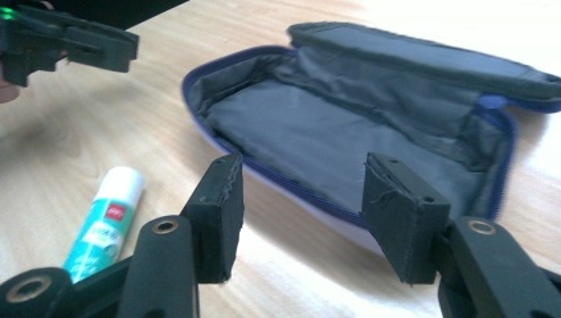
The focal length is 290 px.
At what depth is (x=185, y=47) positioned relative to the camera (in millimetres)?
367

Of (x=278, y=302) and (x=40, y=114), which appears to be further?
(x=40, y=114)

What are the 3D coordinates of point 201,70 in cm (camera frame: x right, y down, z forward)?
(-6.2, -7.0, 22.9)

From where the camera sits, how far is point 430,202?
70 millimetres

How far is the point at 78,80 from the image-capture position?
34.5 cm

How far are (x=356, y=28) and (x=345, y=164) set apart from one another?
186 millimetres

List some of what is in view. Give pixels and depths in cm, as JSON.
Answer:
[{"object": "case", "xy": [344, 126], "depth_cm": 22.2}]

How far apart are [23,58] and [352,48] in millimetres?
241

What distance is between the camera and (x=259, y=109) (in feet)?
0.803

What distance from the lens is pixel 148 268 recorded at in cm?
5.5

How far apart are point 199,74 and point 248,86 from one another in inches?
2.07

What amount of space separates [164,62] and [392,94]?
26.5cm

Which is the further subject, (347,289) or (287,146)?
(287,146)

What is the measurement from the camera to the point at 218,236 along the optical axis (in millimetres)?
71

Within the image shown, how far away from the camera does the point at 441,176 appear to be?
17.9 cm

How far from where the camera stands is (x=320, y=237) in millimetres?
171

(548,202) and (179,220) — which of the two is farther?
(548,202)

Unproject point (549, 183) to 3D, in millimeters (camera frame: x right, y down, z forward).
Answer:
(167, 15, 177)
